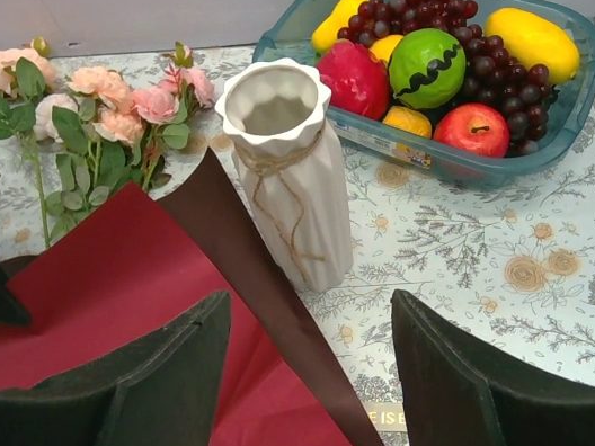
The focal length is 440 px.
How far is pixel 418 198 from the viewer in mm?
499

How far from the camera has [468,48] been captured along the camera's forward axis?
0.482 m

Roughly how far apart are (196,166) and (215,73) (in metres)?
0.165

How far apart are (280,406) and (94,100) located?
407 millimetres

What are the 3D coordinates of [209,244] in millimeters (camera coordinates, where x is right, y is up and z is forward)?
(-99, -25, 503)

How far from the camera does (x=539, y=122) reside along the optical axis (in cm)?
45.4

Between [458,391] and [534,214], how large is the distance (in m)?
0.453

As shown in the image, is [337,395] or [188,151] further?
[188,151]

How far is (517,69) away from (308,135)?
313mm

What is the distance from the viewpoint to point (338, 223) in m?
0.365

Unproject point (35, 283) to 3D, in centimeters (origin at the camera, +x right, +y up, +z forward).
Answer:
(-26.2, -6.1, 44.6)

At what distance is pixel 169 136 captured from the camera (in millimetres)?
550

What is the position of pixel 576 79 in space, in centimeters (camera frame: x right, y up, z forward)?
(30.0, 15.5, 46.8)

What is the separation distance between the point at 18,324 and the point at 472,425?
0.489 metres

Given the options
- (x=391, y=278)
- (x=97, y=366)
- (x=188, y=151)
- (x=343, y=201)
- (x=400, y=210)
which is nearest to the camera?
(x=97, y=366)

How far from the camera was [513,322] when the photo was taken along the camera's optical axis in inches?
16.38

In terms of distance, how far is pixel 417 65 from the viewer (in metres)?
0.451

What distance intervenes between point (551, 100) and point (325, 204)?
324 mm

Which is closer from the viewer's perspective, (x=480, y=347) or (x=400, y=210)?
(x=480, y=347)

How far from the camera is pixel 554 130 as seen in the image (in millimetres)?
446

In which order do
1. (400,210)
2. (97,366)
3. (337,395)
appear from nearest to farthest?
(97,366)
(337,395)
(400,210)

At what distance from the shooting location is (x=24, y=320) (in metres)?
0.444
